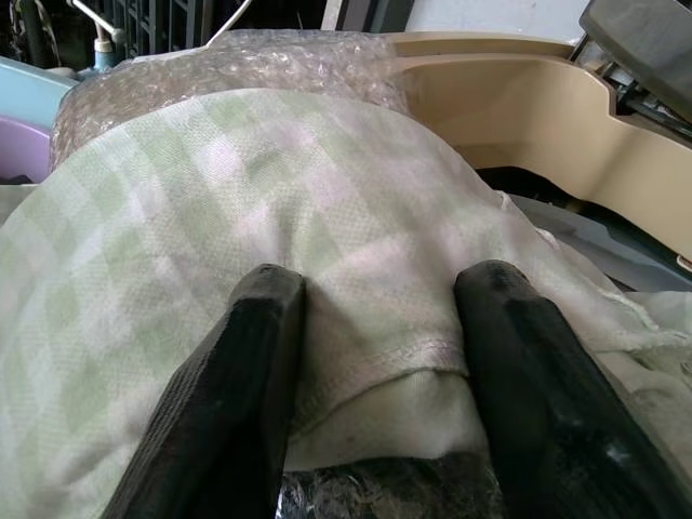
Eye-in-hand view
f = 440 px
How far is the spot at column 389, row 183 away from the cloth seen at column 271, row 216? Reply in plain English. Around 3.1 cm.
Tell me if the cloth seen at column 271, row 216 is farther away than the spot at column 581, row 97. no
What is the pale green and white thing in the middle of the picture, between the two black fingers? a checked cloth
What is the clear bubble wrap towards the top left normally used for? protecting items from damage
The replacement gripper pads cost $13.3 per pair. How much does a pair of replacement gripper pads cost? $13.3
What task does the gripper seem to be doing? picking up or moving a cloth
